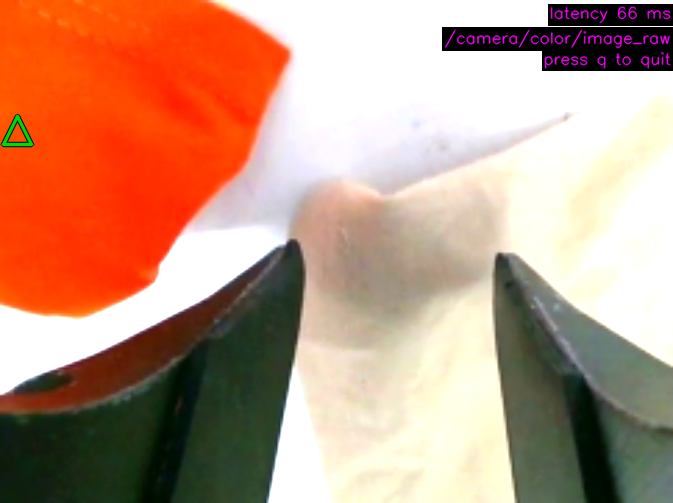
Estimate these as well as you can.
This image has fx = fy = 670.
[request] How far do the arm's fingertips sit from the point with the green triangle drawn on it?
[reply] ~8.0 cm
